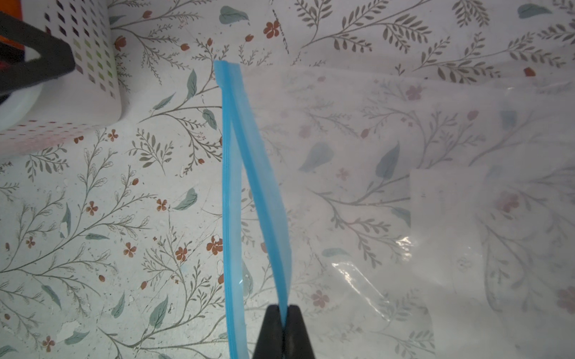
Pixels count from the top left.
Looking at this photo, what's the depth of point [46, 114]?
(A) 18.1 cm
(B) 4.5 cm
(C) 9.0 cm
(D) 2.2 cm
A
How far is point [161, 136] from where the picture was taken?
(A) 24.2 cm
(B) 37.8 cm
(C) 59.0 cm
A
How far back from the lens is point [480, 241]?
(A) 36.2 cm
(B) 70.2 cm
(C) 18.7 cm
C
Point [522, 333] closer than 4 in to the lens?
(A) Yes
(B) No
B
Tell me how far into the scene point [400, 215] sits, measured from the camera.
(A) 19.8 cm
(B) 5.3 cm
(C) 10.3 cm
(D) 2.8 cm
A
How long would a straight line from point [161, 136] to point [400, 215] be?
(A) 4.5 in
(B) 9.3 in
B
